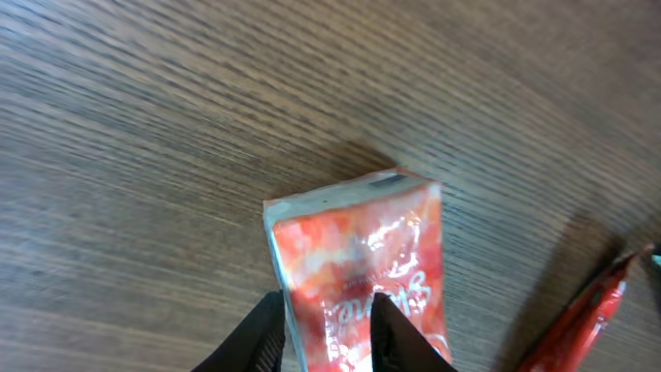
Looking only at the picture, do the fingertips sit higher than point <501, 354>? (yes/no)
yes

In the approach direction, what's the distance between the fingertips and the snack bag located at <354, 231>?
about 0.6 cm

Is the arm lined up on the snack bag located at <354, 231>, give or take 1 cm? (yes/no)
no

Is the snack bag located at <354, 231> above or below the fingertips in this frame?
above

